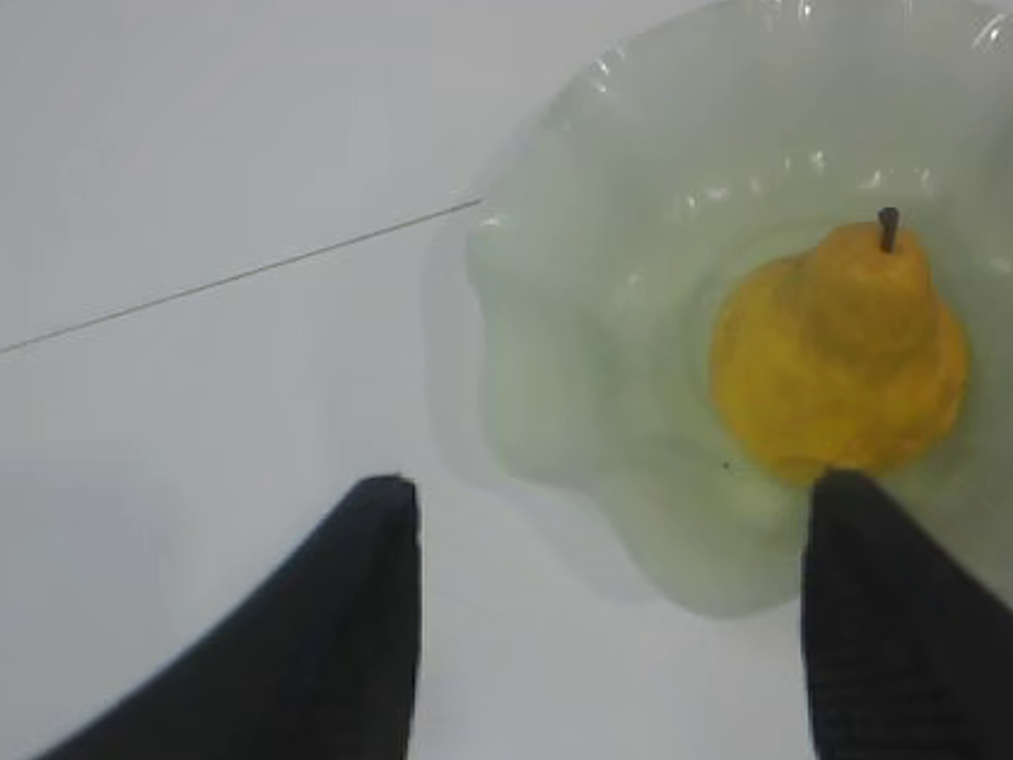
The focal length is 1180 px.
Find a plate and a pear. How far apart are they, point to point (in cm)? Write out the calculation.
Plate: at (613, 189), depth ≈ 41.6 cm
Pear: at (838, 358), depth ≈ 32.3 cm
Gap in the image plane ≈ 7.8 cm
Depth gap = 41.6 − 32.3 = 9.3 cm
Total distance = √(gap in the image plane² + depth gap²) = √(7.8² + 9.3²) = 12.1 cm
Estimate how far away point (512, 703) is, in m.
0.355
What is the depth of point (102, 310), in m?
0.471
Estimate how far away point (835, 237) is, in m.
0.321
